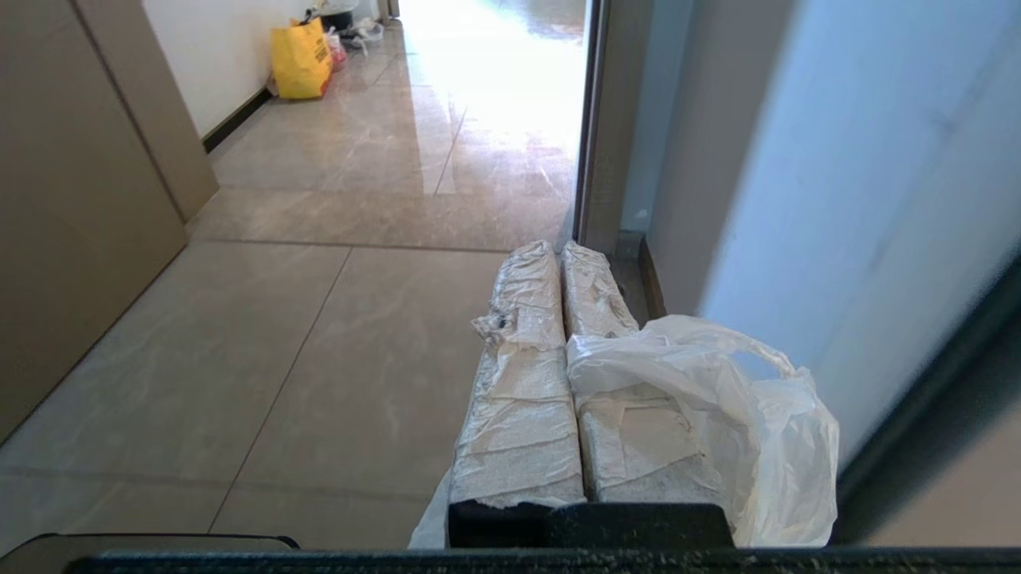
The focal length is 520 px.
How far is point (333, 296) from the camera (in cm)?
113.3
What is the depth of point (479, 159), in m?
1.621
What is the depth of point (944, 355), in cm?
45.7
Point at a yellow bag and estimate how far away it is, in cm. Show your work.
Position in the image: (303, 64)
Opposite edges: (272, 62), (329, 56)
Apparent size = sqrt((329 - 272)^2 + (62 - 56)^2) = 57 px
Physical size: about 21.4 cm
Depth = focal length * physical size / apparent size = 520 * 21.4 / 57 = 195.2 cm
